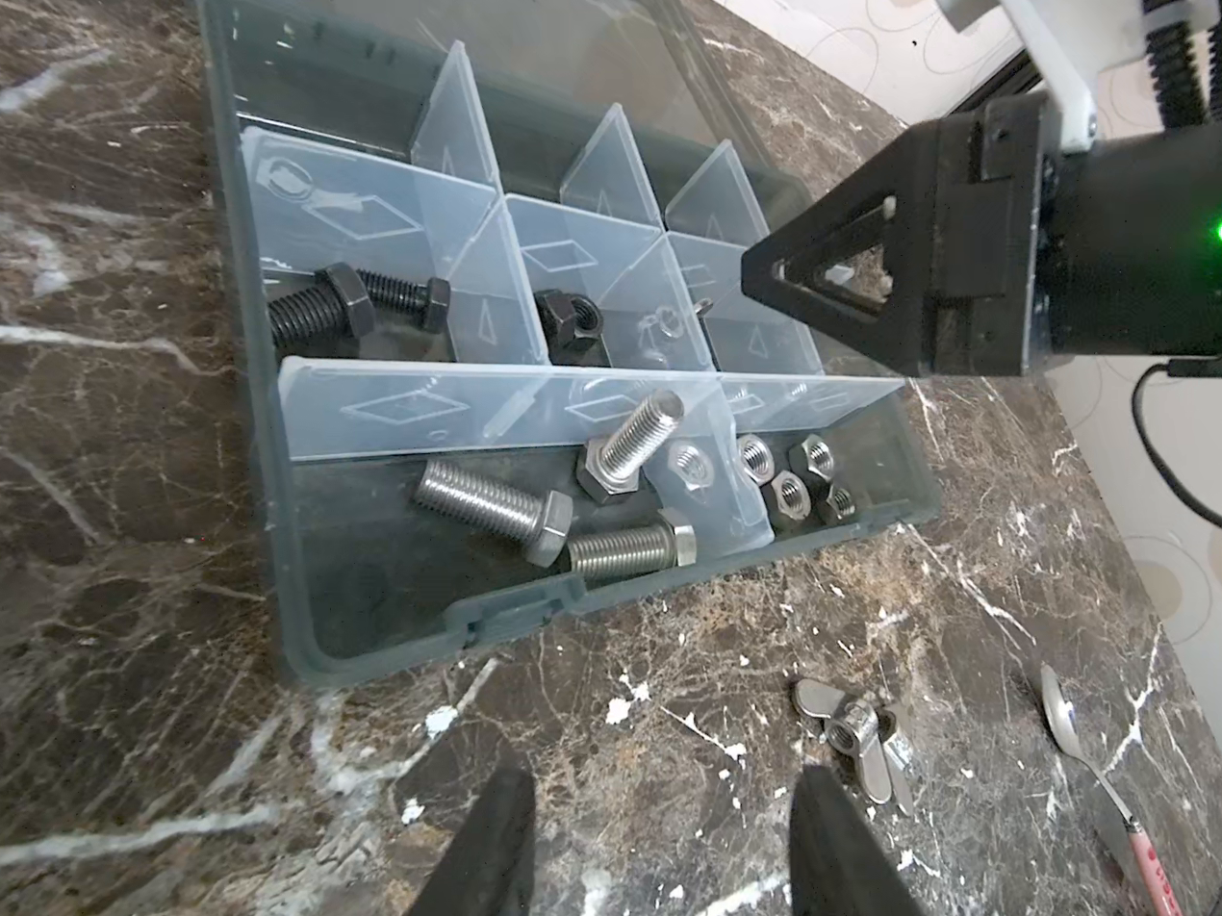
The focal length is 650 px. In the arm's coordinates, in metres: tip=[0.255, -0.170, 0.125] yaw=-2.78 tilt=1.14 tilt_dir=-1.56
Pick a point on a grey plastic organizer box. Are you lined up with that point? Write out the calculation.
Grey plastic organizer box: pixel (394, 587)
Where the gripper would land, going straight down: (388, 845)
Error right in the picture: about -0.013 m
Error up in the picture: about 0.064 m
Picture right, in the arm's axes = (cos(yaw), sin(yaw)) = (cos(-2.78), sin(-2.78)) = (-0.935, -0.354)
Picture up, in the arm's axes = (-sin(yaw), cos(yaw)) = (0.354, -0.935)
Move = error right * picture right + error up * picture up = -0.013 * (-0.935, -0.354) + 0.064 * (0.354, -0.935) = (0.035, -0.055) m
New position = tip + move = (0.255, -0.170) + (0.035, -0.055) = (0.290, -0.225) m
Distance to move = sqrt(0.035^2 + (-0.055)^2) = 0.065 m
Lined up (within 0.02 m)? 0.065 >= 0.02, so no
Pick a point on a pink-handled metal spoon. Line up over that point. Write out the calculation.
Pink-handled metal spoon: pixel (1061, 715)
Where the gripper would land, going straight down: (388, 845)
Error right in the picture: about 0.388 m
Error up in the picture: about 0.068 m
Picture right, in the arm's axes = (cos(yaw), sin(yaw)) = (cos(-2.78), sin(-2.78)) = (-0.935, -0.354)
Picture up, in the arm's axes = (-sin(yaw), cos(yaw)) = (0.354, -0.935)
Move = error right * picture right + error up * picture up = 0.388 * (-0.935, -0.354) + 0.068 * (0.354, -0.935) = (-0.339, -0.201) m
New position = tip + move = (0.255, -0.170) + (-0.339, -0.201) = (-0.084, -0.371) m
Distance to move = sqrt((-0.339)^2 + (-0.201)^2) = 0.394 m
Lined up before the move (within 0.02 m)? 0.394 >= 0.02, so no
